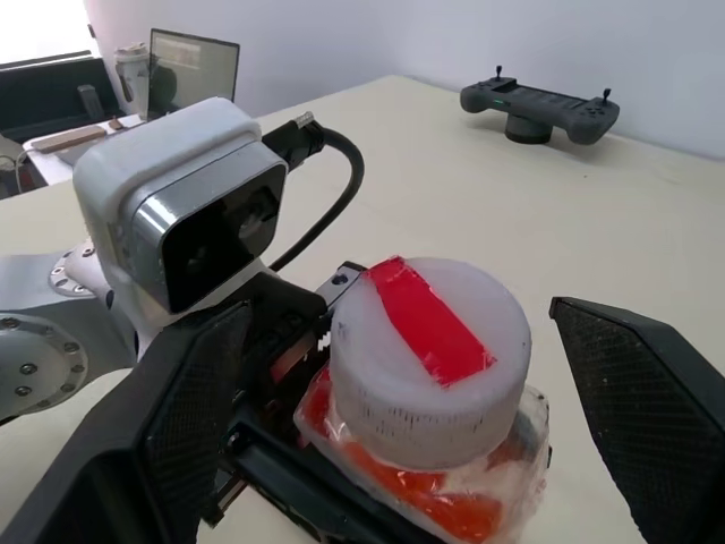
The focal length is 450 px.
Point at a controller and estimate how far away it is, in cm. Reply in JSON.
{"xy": [537, 110], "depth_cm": 60.2}
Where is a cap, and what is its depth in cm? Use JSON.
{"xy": [431, 356], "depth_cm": 9.4}
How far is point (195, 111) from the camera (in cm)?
12.2
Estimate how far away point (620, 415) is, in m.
0.077
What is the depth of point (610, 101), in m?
0.644
